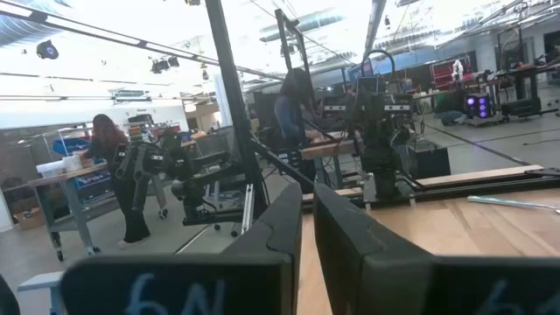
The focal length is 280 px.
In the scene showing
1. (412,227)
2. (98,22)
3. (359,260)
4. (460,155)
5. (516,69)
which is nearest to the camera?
(359,260)

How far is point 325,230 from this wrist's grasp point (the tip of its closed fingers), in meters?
0.023

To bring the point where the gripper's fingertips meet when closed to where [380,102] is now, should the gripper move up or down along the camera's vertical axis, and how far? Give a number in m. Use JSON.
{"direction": "up", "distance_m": 0.130}

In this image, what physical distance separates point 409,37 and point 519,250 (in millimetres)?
5534

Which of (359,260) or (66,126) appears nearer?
(359,260)

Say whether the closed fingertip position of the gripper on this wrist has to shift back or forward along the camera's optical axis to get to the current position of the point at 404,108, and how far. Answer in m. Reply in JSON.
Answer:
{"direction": "forward", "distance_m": 0.465}

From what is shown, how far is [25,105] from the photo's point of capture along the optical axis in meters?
4.153

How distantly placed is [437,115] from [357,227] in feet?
19.889

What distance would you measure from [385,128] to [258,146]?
13.82 inches

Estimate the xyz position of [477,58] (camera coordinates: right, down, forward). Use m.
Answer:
(3.521, -1.761, 5.005)

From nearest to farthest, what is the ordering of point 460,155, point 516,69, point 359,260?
point 359,260
point 460,155
point 516,69

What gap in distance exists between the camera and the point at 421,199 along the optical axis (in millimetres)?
715

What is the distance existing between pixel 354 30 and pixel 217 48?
16.179ft

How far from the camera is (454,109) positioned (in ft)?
17.094

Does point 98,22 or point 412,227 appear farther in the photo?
point 98,22

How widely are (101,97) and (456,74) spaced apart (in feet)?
20.353

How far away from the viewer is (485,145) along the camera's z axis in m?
4.251

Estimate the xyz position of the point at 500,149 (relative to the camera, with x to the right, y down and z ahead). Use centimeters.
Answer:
(305.9, -10.9, 388.4)

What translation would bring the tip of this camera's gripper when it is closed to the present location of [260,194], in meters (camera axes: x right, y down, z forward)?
(-0.068, 0.094, 0.743)

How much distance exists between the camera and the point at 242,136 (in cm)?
81.5

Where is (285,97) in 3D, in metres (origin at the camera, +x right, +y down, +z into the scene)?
(0.052, -0.510, 2.433)

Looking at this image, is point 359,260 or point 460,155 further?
point 460,155

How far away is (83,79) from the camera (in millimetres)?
4537

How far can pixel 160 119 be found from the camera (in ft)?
16.715

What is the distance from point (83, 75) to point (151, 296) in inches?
221.22

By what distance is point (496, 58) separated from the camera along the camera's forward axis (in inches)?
194.56

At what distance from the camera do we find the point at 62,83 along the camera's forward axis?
171.97 inches
